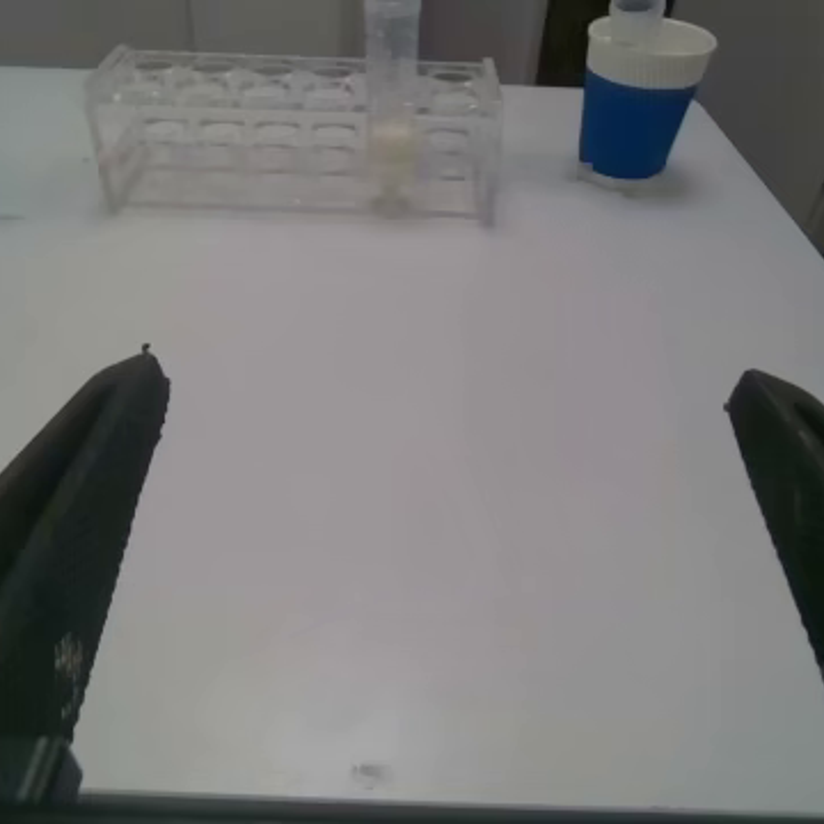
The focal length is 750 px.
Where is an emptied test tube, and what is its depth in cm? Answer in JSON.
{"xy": [399, 111], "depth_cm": 43.5}
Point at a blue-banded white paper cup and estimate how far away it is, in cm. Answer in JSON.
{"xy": [648, 60], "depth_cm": 43.7}
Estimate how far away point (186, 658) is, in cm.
24.2
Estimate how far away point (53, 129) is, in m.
0.542
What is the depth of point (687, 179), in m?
0.509
